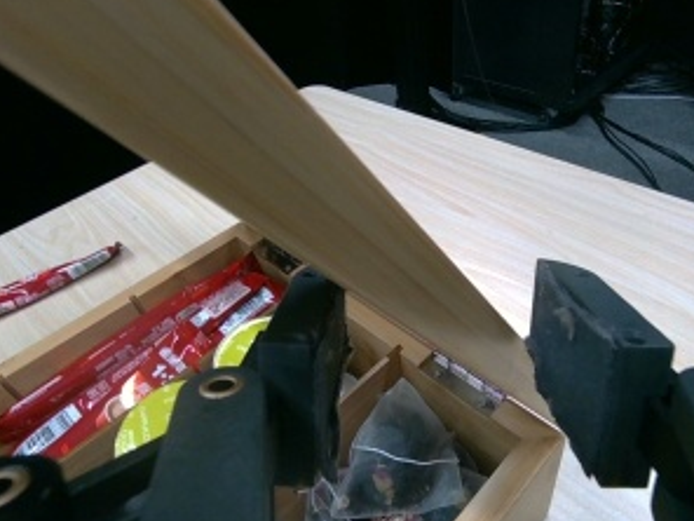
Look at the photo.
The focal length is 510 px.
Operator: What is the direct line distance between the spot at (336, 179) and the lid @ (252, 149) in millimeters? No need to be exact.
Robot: 12
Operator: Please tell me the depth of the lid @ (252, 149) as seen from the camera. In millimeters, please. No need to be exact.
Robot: 57
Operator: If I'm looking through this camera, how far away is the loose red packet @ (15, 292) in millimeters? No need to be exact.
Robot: 424
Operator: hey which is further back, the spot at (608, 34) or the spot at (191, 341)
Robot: spot at (608, 34)
